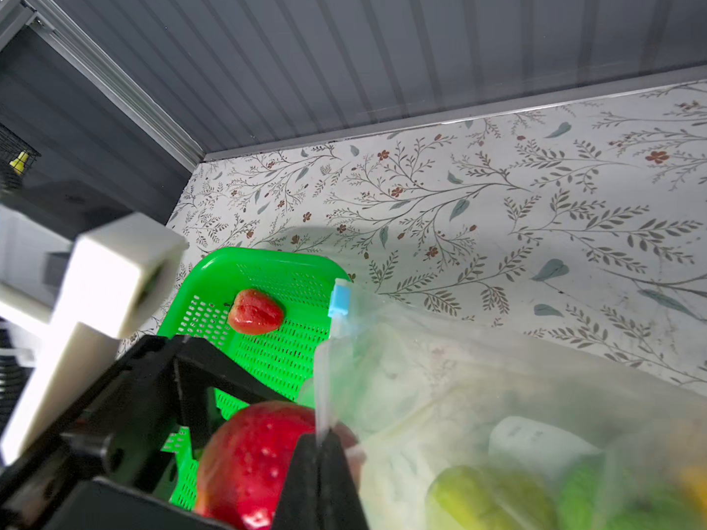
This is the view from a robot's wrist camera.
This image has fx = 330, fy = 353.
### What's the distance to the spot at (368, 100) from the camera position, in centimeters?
54.7

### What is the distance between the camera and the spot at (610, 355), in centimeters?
29.7

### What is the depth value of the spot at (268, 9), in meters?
0.451

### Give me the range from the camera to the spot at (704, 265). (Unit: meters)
0.300

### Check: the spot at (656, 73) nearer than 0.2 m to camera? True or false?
False

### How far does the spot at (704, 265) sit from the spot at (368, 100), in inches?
17.2

